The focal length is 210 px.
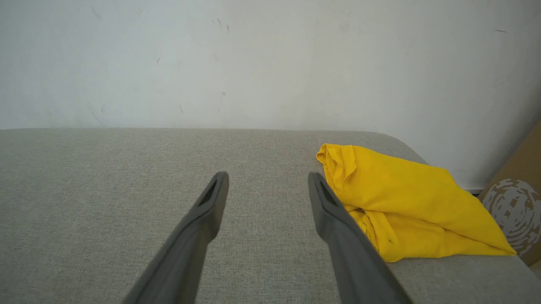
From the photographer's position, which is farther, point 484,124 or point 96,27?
point 484,124

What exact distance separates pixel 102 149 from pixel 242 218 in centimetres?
30.6

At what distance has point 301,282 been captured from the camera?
0.202 metres

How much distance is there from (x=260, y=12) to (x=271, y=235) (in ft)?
1.504

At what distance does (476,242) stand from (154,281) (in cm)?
34.8

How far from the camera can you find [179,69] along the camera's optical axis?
0.526 metres

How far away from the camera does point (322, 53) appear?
501 millimetres

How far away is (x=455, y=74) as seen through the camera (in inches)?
20.38

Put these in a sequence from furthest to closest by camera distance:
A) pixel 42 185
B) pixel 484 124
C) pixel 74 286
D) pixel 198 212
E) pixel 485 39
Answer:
pixel 484 124, pixel 485 39, pixel 42 185, pixel 74 286, pixel 198 212

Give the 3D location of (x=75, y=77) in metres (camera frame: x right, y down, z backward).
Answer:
(-0.523, -0.200, -0.542)

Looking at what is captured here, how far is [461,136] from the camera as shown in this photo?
24.53 inches

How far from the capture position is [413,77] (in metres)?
0.528

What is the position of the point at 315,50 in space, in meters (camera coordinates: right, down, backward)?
(0.111, -0.243, -0.496)

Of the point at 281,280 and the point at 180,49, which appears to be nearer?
the point at 281,280

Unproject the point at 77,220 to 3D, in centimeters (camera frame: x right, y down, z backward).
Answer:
(-23.0, 8.4, -24.3)

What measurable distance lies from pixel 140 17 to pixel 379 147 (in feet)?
1.959

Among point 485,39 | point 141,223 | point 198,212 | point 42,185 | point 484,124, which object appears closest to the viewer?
point 198,212

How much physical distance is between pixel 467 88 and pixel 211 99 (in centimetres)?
69.6

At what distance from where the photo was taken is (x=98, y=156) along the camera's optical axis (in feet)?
1.161

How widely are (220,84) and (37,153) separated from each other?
39.2 cm

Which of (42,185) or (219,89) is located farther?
(219,89)

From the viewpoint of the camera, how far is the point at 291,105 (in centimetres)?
57.9

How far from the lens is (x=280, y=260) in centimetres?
21.7
